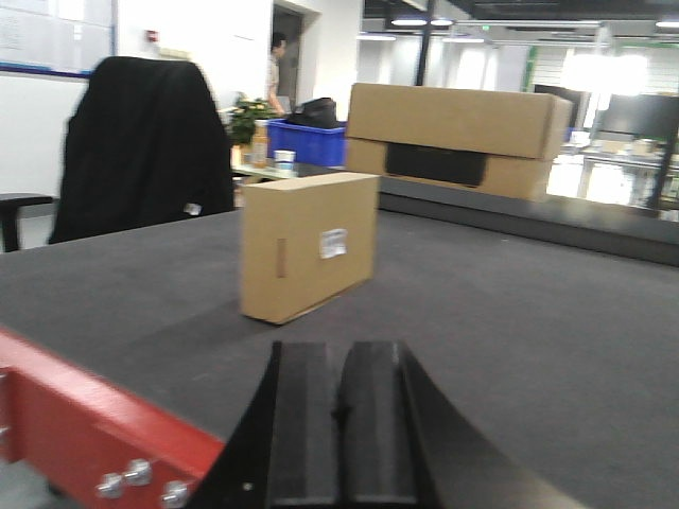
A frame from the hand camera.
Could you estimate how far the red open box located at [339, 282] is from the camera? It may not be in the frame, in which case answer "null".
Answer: null
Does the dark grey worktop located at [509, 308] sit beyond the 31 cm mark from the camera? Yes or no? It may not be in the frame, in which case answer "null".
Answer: yes
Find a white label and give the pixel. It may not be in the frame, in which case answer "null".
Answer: [333, 243]
